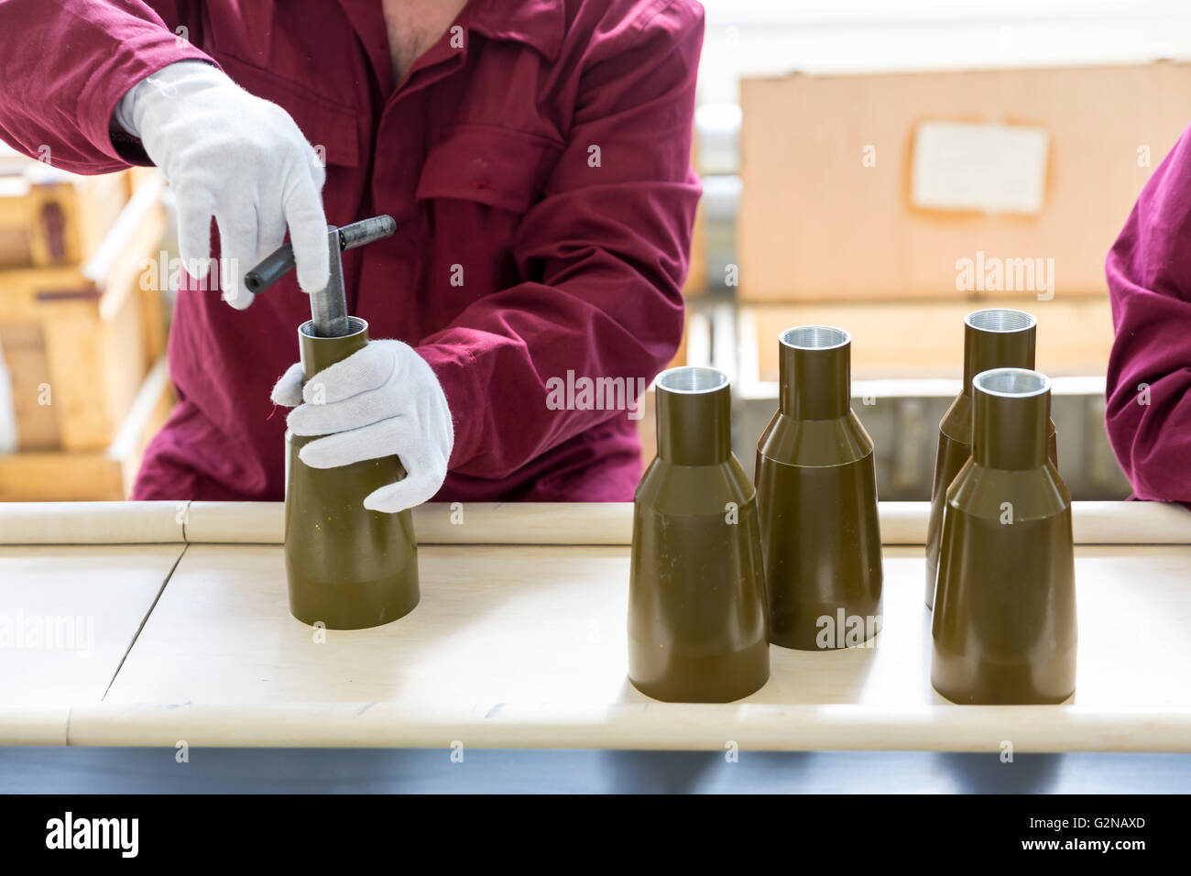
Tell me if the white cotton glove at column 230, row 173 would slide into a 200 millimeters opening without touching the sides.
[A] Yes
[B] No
[A] Yes
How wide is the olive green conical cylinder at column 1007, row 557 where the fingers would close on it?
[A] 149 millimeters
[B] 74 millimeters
[B] 74 millimeters
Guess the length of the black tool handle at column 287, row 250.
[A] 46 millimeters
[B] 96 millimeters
[B] 96 millimeters
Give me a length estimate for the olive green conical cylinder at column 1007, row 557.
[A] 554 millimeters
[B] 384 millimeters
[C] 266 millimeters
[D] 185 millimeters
[D] 185 millimeters
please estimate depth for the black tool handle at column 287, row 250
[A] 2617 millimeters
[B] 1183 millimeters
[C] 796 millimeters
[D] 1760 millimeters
[B] 1183 millimeters
